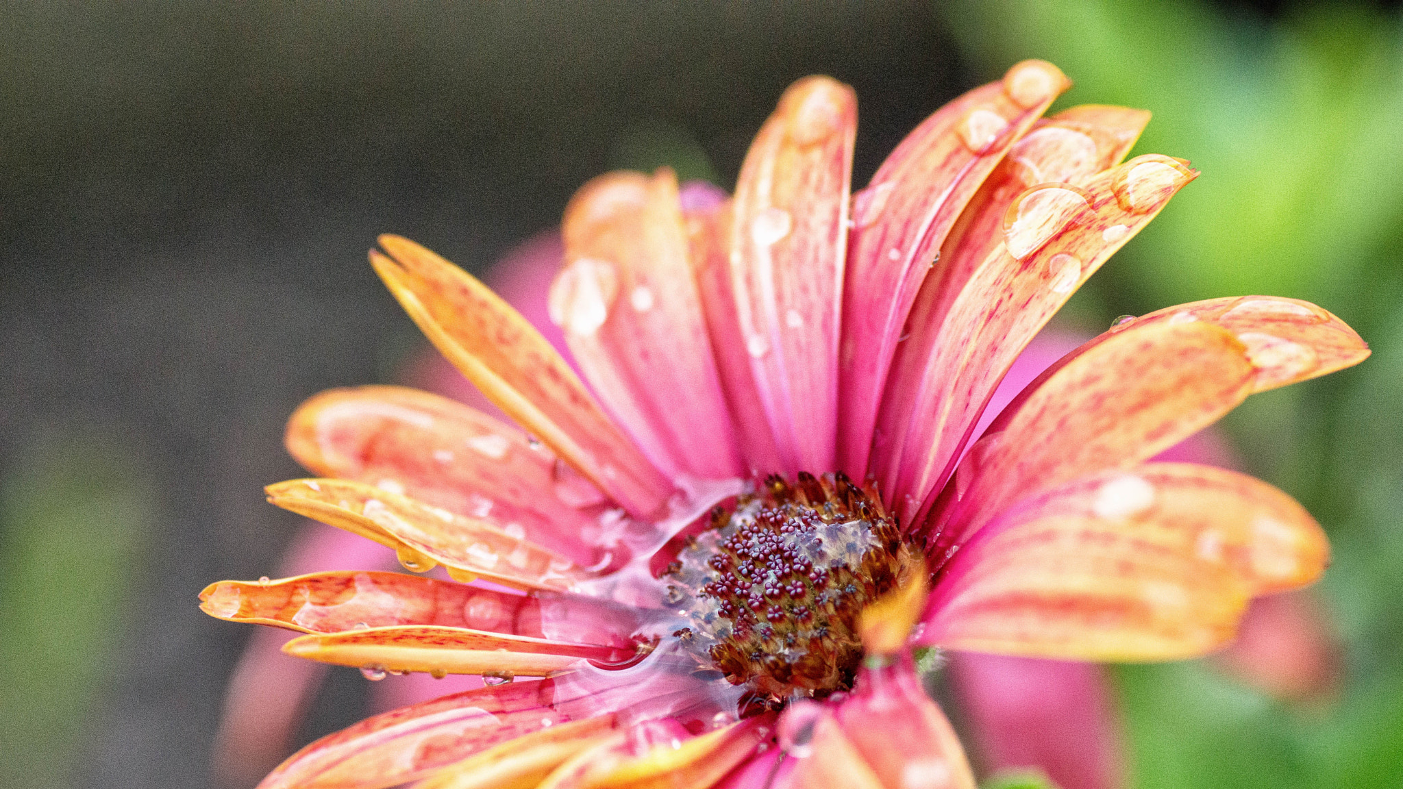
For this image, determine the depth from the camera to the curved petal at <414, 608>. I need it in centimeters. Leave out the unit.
7.7
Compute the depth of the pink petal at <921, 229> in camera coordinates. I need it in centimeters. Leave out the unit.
7.8
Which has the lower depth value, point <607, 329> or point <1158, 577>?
point <1158, 577>
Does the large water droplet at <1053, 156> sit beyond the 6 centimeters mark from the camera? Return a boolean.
true
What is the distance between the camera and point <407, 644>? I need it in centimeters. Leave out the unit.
6.9
